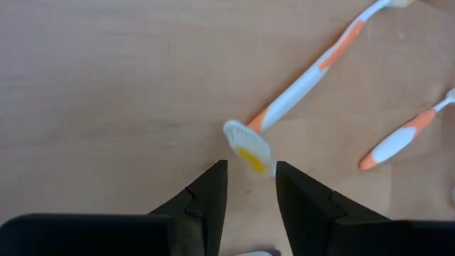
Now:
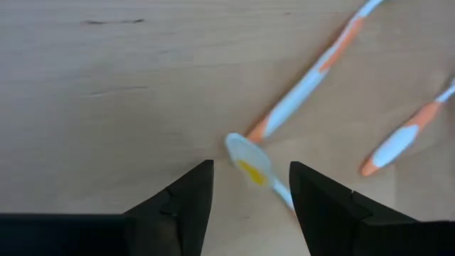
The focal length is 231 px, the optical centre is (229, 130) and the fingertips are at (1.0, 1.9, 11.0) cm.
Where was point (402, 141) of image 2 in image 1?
[401, 141]
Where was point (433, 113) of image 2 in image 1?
[430, 119]
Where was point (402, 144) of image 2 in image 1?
[401, 144]
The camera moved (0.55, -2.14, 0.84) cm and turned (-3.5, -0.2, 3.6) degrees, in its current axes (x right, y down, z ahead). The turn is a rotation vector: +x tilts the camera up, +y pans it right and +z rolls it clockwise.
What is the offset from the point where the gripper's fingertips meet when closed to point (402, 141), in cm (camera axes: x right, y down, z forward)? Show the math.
Same point in image 1: (401, 141)
Lens distortion: small
Without the rotation = (401, 141) rotated by (3.5, 0.2, -3.6) degrees = (402, 116)
Disparity in y = 116 - 141 = -25 px
Pixels from centre = 116 - 130 = -14 px
Depth = (focal length * move down - pixels from centre * move ahead) / disparity = (231 * (-2.14) - (-14) * 0.84) / (-25) = (-494.34 - (-11.76)) / (-25) = -482.58 / (-25) = 19.3 cm
Right of the camera ~ 14.7 cm
Down from the camera ~ 1.0 cm
From the fingertips = (right, down, depth) - fingertips = (14.7, 1.0, 19.3) - (1.0, 1.9, 11.0) = (13.7, -0.9, 8.3) cm
Is that point where the fingertips would close? no
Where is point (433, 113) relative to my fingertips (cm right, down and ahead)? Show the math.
Same point in image 1: (430, 119)
Lens distortion: small
Without the rotation = (430, 119) rotated by (3.5, 0.2, -3.6) degrees = (431, 92)
Disparity in y = 92 - 113 = -21 px
Pixels from centre = 92 - 130 = -38 px
Depth = (focal length * move down - pixels from centre * move ahead) / disparity = (231 * (-2.14) - (-38) * 0.84) / (-21) = (-494.34 - (-31.92)) / (-21) = -462.42 / (-21) = 22.0 cm
Right of the camera ~ 19.7 cm
Down from the camera ~ -1.6 cm
From the fingertips = (right, down, depth) - fingertips = (19.7, -1.6, 22.0) - (1.0, 1.9, 11.0) = (18.7, -3.5, 11.0) cm
Is that point where the fingertips would close? no
